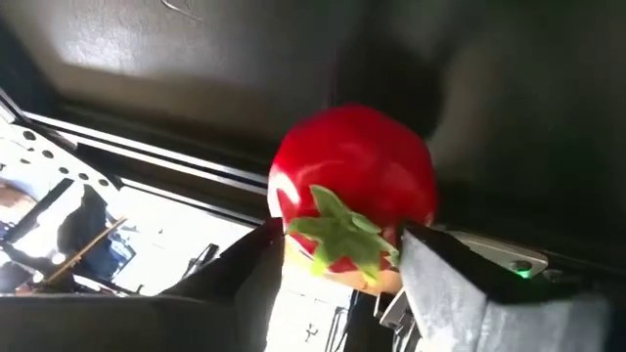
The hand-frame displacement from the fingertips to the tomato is 1 millimetre to the right, 29 millimetres up and 0 millimetres forward.
